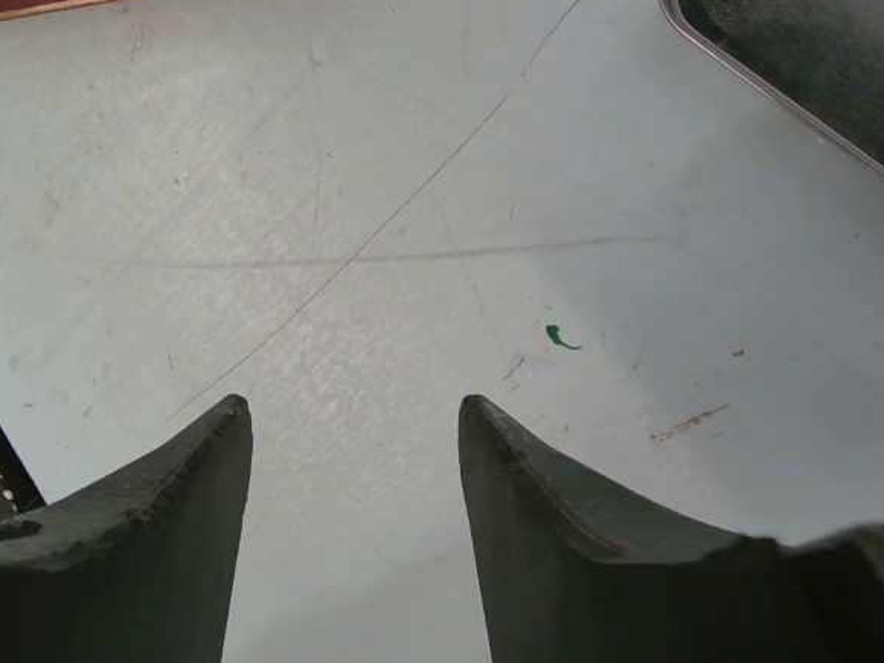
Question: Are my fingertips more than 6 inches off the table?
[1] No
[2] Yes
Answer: 1

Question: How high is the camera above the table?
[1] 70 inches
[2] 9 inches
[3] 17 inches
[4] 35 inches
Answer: 2

